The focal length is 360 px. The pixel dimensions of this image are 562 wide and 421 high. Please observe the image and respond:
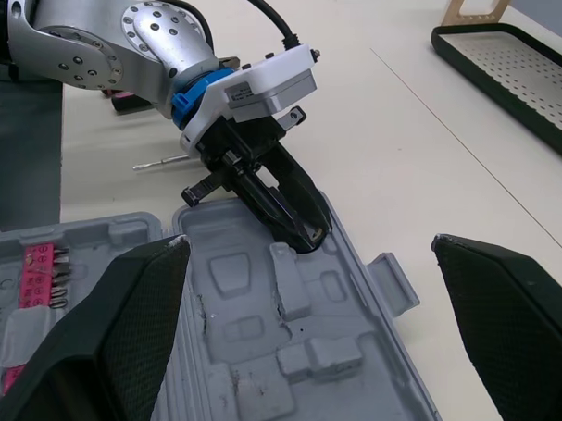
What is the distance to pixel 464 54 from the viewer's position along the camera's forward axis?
53.0 centimetres

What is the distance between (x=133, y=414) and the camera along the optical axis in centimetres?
6.6

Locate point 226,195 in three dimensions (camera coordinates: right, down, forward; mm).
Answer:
(-45, -12, 303)

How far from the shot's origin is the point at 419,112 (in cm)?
43.0

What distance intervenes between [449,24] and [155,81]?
20.73 inches

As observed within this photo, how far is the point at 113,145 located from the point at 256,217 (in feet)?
0.520

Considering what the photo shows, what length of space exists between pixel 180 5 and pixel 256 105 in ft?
0.447

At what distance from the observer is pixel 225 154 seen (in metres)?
0.241

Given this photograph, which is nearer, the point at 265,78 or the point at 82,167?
the point at 265,78

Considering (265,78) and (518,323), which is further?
(265,78)

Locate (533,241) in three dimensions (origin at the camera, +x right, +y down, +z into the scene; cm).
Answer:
(22.3, 2.8, 31.2)

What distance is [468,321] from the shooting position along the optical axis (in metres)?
0.085

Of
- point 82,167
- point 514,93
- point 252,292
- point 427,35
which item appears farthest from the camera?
point 427,35

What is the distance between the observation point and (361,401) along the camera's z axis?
20.6 cm

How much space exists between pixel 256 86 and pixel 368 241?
156 millimetres

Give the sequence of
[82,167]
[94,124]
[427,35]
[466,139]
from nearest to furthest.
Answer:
[82,167], [94,124], [466,139], [427,35]

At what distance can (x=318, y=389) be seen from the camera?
0.679 feet

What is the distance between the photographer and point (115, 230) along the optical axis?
24.5cm

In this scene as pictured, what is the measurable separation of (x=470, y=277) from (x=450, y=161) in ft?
1.078

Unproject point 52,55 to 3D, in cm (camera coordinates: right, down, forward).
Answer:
(-14.3, -9.7, 22.6)

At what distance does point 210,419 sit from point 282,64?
0.189m

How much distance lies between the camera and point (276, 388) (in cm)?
20.2

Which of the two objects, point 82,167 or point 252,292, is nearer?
point 252,292
